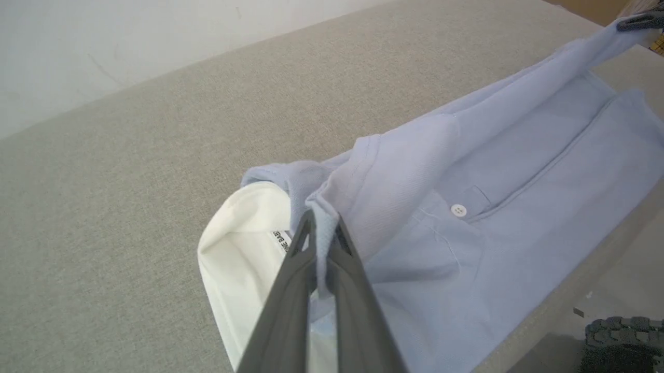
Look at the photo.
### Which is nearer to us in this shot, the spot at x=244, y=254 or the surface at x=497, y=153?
The spot at x=244, y=254.

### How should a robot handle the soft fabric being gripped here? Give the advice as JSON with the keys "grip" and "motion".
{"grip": "Pinch a fold firmly enough that it doesn't slip, without snagging the fabric", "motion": "Move slowly and avoid pulling it too tight"}

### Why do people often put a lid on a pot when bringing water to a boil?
A lid traps heat and steam, so the water boils sooner and uses less energy.

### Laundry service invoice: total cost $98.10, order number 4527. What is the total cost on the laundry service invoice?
The total cost on the invoice is $98.10.

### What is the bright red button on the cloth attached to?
The button isn't red but white, and it is on the pale blue-lavender fabric.

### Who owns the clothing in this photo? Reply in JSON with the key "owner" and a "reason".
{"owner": null, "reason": "The photo doesn't show who owns the clothing."}

